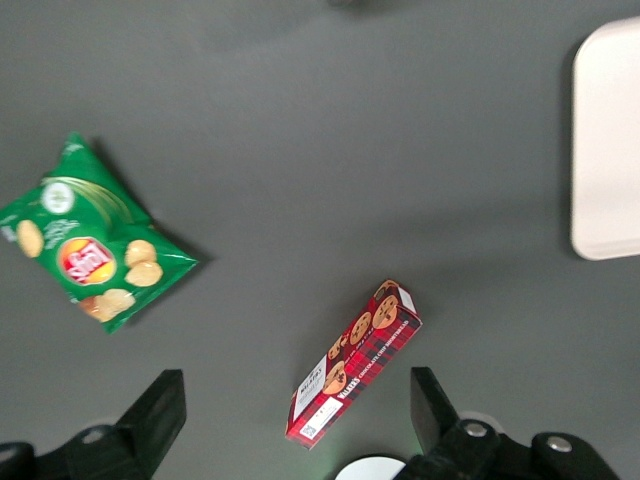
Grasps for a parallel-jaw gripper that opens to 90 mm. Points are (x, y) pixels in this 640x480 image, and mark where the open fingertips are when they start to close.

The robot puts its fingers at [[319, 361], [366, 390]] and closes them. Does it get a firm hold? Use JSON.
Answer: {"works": true}

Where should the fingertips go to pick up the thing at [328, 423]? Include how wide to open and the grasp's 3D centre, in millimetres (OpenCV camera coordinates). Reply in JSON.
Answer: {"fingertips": [[326, 350], [375, 383]], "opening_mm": 79, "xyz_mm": [36, 155, 492]}

